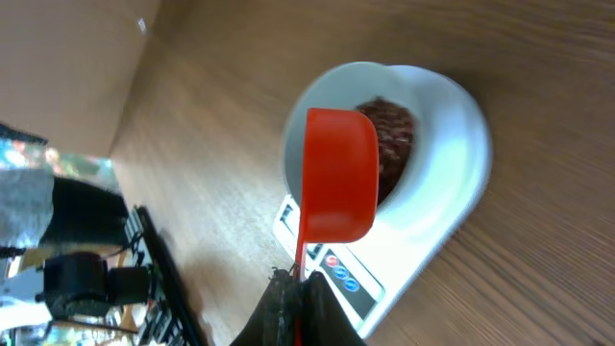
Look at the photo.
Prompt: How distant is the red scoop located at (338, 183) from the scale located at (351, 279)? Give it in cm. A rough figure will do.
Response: approx. 20 centimeters

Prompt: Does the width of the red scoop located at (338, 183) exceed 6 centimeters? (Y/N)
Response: N

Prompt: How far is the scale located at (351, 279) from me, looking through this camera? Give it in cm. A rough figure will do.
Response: approx. 28 centimeters

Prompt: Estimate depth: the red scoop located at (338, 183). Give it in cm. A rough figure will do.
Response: approx. 10 centimeters

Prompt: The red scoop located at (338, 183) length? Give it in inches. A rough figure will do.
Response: approx. 2 inches

